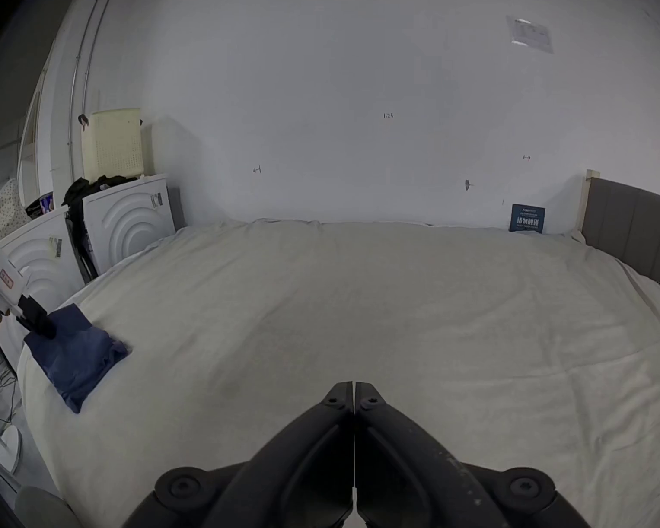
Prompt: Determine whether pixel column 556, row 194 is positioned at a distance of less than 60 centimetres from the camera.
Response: No

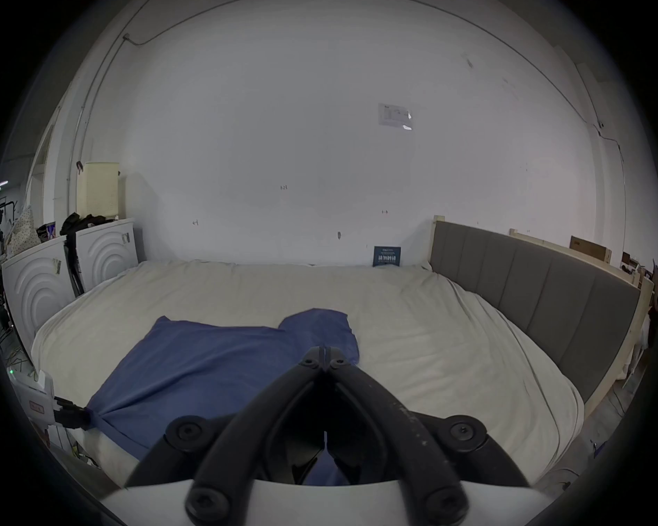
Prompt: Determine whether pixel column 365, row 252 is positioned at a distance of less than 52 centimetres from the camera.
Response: No

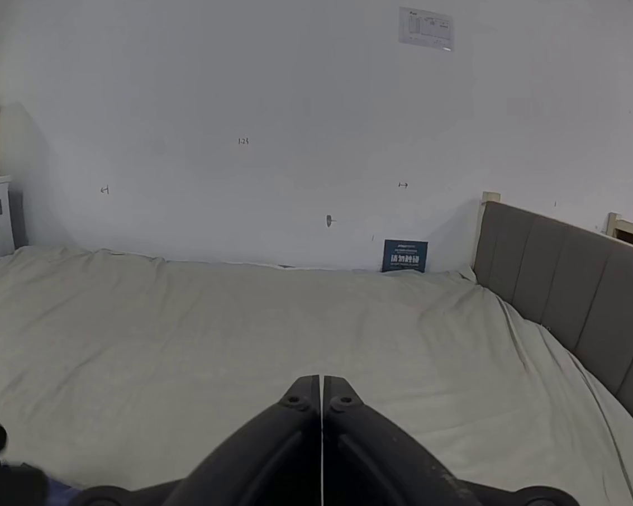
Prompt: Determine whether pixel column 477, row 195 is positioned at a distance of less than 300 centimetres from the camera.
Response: Yes

